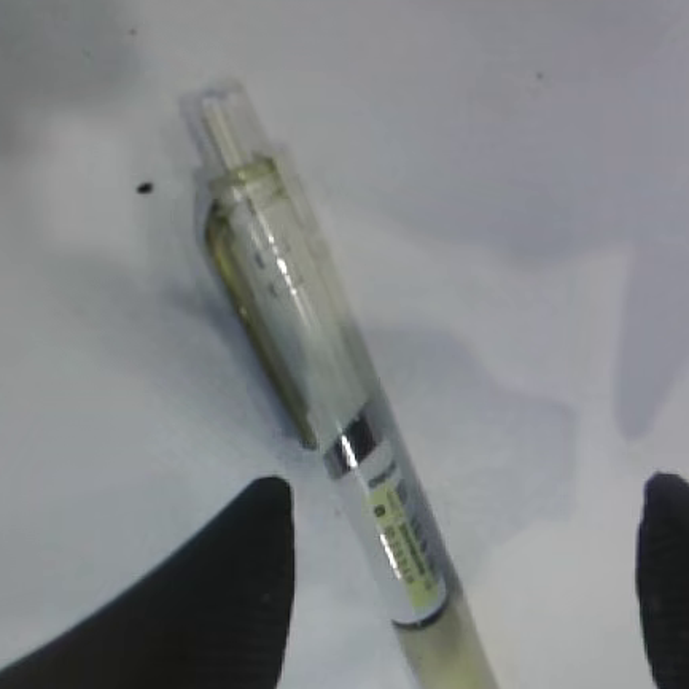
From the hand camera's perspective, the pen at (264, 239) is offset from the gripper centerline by 4.3 cm up.
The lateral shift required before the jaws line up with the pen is 3.0 cm to the left.
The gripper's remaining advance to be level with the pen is 1.3 cm.
